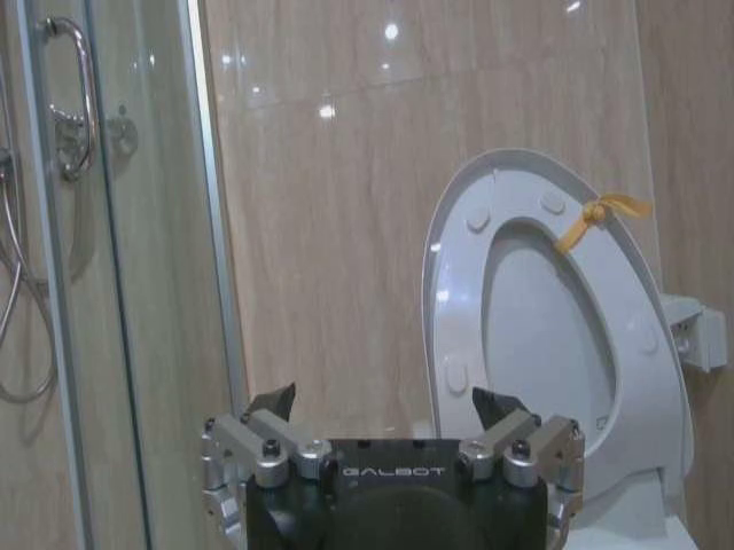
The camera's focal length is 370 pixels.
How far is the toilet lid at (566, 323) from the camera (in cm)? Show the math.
Real size ≈ 37.6 cm
Edges: (424, 342), (661, 312)
Size in the image = √((661 - 424)² + (342 - 312)²) = 239 px
Distance from the camera = focal length · real size / size in the image = 370 · 37.6 / 239 = 58.2 cm
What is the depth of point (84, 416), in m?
0.42
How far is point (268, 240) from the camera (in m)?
0.92
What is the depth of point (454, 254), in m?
0.64
